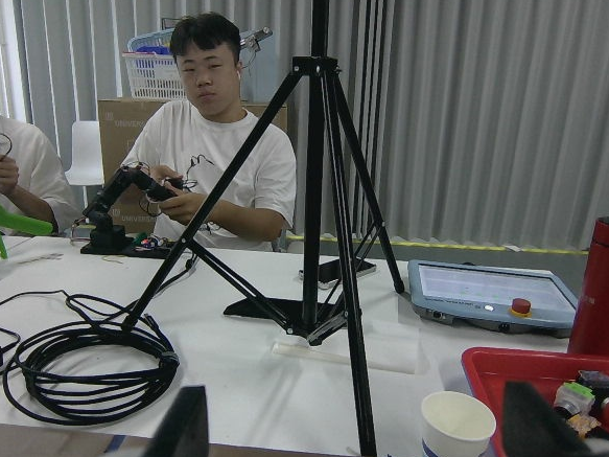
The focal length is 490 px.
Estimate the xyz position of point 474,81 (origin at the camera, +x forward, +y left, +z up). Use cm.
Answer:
(311.5, -110.6, 95.8)

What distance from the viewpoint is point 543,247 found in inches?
132.80

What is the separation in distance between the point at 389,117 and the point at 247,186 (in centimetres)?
198.5

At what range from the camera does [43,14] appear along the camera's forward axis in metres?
3.175

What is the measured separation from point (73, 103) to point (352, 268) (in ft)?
11.123

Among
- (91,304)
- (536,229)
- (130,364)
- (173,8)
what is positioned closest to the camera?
(130,364)

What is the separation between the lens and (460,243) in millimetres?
3434

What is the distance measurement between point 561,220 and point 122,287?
3191mm

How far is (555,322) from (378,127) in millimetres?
2604

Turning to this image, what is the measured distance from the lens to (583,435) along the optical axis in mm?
519

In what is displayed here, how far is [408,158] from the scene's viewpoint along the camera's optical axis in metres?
3.298

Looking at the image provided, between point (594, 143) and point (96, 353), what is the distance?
3.378 m

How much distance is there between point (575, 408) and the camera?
565 mm

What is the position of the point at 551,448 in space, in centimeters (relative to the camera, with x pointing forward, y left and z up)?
(11.5, -5.9, -5.2)

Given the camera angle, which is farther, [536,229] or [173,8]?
[536,229]

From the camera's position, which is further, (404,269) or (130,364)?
(404,269)

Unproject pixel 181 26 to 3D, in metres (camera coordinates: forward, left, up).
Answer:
(1.286, 0.327, 0.535)

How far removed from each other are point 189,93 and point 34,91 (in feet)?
8.290

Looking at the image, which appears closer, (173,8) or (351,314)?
(351,314)

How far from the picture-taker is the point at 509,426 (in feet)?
0.462

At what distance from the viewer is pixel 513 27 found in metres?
3.010

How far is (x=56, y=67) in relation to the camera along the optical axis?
3.271 metres

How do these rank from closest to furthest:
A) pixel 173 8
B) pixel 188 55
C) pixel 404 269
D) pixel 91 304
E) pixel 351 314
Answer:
pixel 351 314 < pixel 91 304 < pixel 404 269 < pixel 188 55 < pixel 173 8
